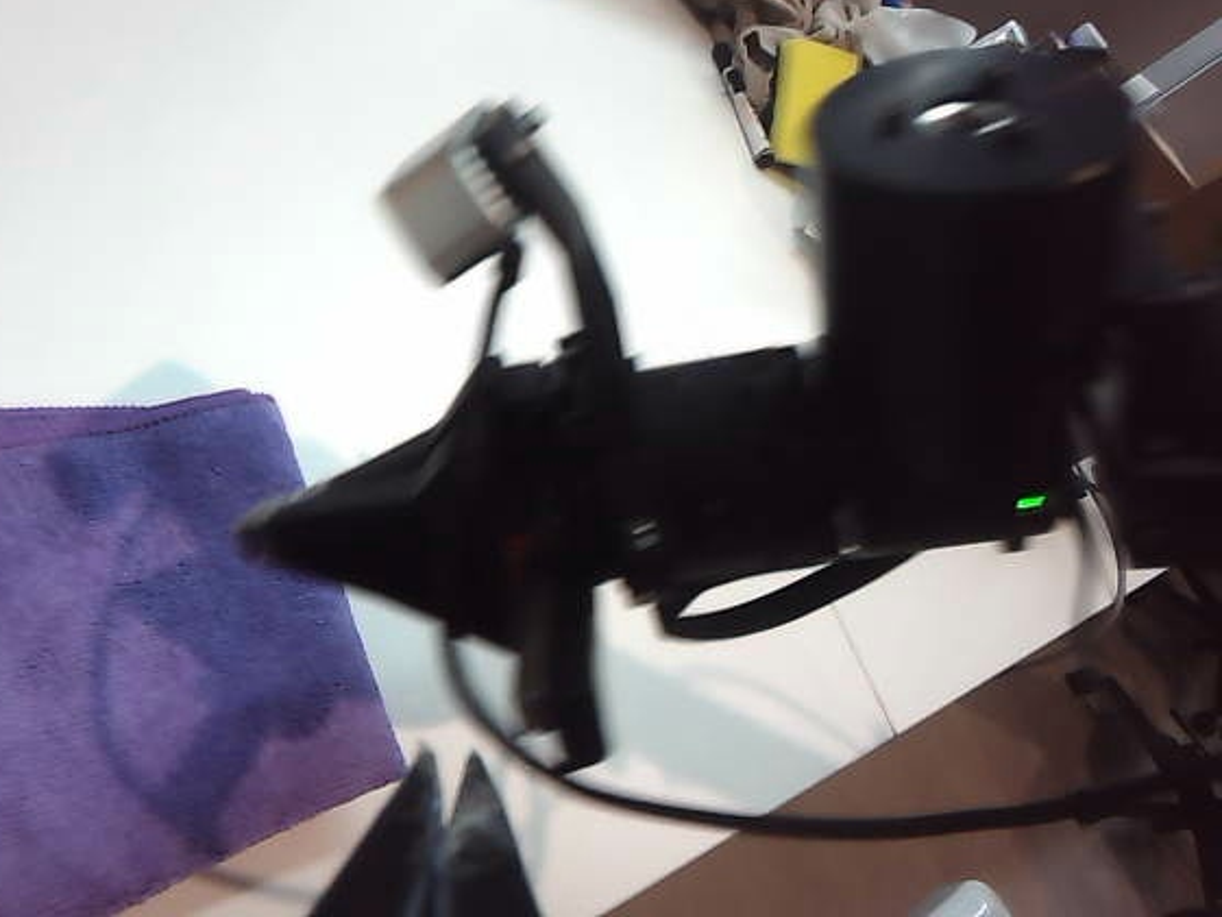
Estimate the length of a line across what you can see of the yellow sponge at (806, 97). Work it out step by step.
Real size ≈ 10.6 cm
Endpoints: (787, 161), (823, 44)
Apparent size = √((823 − 787)² + (161 − 44)²) = 122 px
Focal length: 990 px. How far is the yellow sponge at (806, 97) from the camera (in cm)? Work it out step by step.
Depth = focal length × real size / apparent size = 990 × 10.6 / 122 = 86.0 cm
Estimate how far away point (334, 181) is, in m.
0.496
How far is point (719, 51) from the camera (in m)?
0.922
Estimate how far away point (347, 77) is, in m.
0.546
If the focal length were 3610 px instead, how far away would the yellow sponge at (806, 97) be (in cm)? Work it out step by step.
Depth = focal length × real size / apparent size = 3610 × 10.6 / 122 = 313.7 cm
